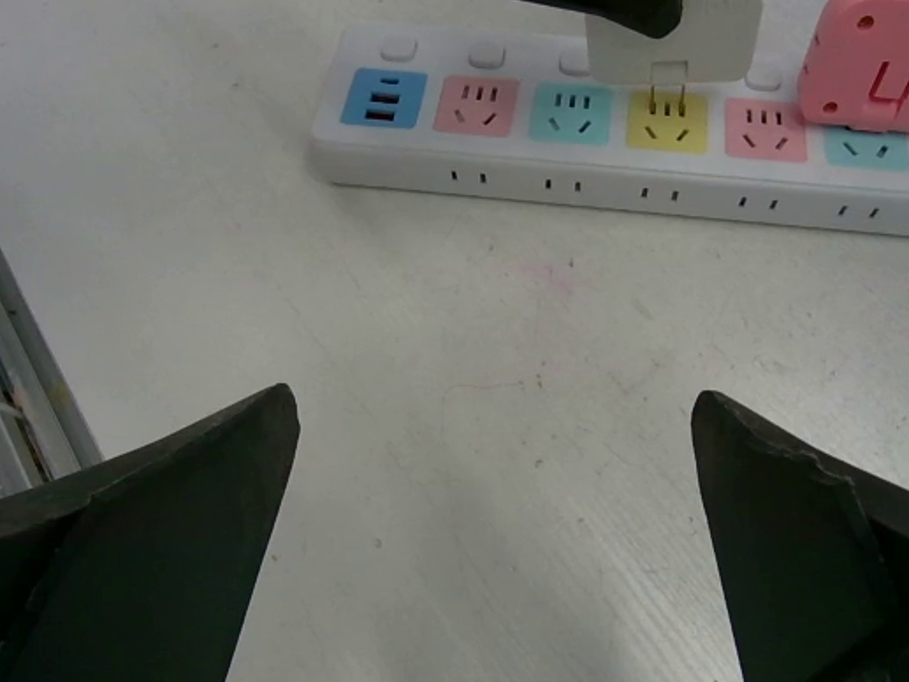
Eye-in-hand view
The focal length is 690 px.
Input: If the pink plug seen at (901, 57) were moved halfway toward the power strip seen at (440, 109), would it then be left of the power strip seen at (440, 109) in the camera's view?
Output: no
Input: Swiping on a touchscreen showing this image from the pink plug seen at (901, 57) straight over to the power strip seen at (440, 109), would the swipe go right or left?
Output: left
